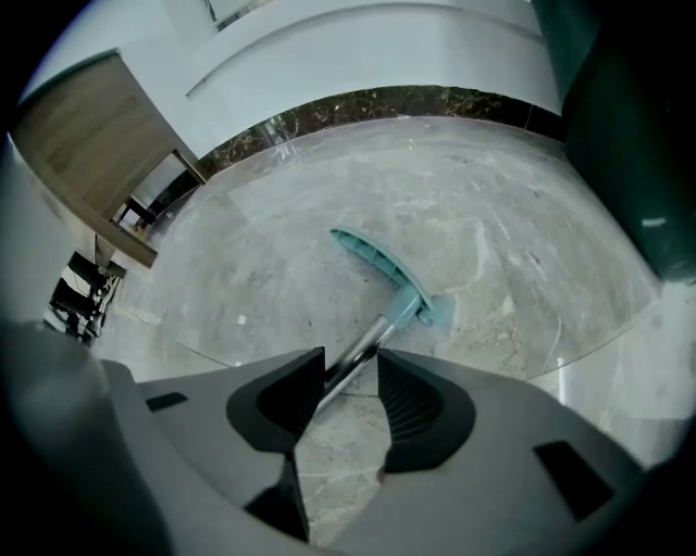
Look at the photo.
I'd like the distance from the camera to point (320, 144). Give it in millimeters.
359 millimeters from the camera.
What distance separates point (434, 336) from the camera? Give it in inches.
Estimated at 4.8 inches.
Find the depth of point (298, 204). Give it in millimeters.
240 millimeters from the camera.
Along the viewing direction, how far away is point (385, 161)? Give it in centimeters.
25.6 centimeters, roughly.
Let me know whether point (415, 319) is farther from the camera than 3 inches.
Yes
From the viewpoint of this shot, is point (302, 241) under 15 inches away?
Yes
